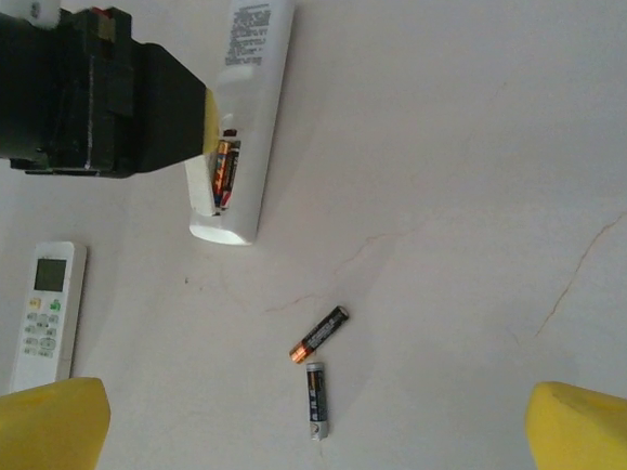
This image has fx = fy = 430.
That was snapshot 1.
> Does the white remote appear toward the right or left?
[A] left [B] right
A
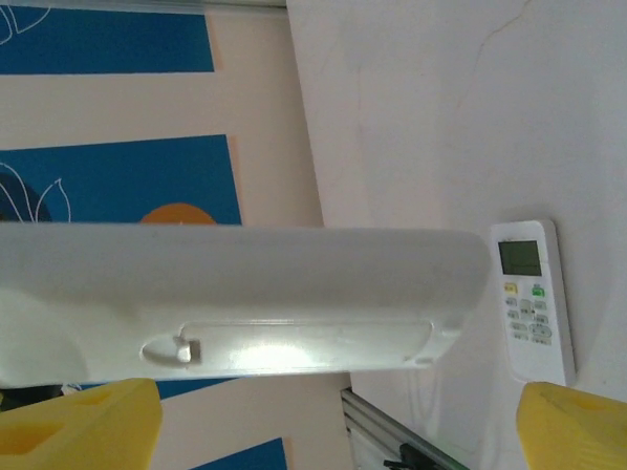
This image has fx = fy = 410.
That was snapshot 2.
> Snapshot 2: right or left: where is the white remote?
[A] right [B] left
A
